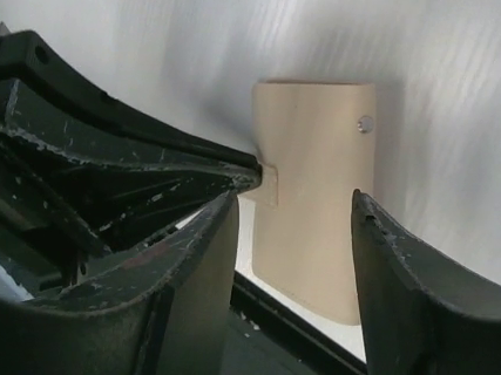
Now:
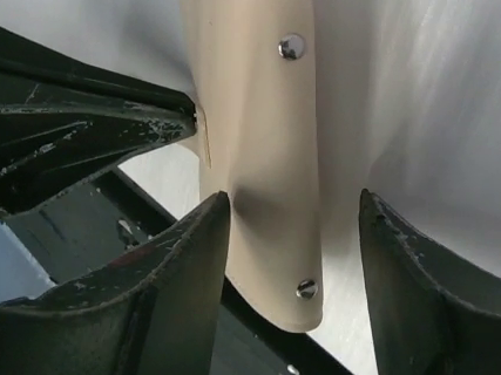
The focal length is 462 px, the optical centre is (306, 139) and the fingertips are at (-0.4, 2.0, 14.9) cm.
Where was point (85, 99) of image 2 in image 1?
[194, 160]
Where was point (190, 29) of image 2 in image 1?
[260, 110]
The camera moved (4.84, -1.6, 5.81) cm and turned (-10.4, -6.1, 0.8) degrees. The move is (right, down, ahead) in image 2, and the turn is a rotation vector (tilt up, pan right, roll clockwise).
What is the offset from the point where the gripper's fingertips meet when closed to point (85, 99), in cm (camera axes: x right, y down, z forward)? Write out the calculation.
In image 1: (194, 160)
Lens distortion: small
With the camera's turn undone = (194, 160) rotated by (10.4, 6.1, -0.8) degrees = (244, 77)
Parallax in x = 244 - 85 = 159 px
Pixels from centre = 244 - 306 = -62 px
Depth = (focal length * move right - pixels from centre * move ahead) / parallax = (462 * 4.84 - (-62) * 5.81) / 159 = (2236.08 - (-360.22)) / 159 = 2596.3 / 159 = 16.3 cm
Right of the camera = (x - centre x) * depth / focal length = (85 - 306) * 16.3 / 462 = -7.8 cm
Down from the camera = (y - centre y) * depth / focal length = (99 - 139) * 16.3 / 462 = -1.4 cm
From the fingertips = (right, down, depth) - fingertips = (-7.8, -1.4, 16.3) - (-0.4, 2.0, 14.9) = (-7.4, -3.4, 1.4) cm
If I closed now, would that point be between the fingertips? no
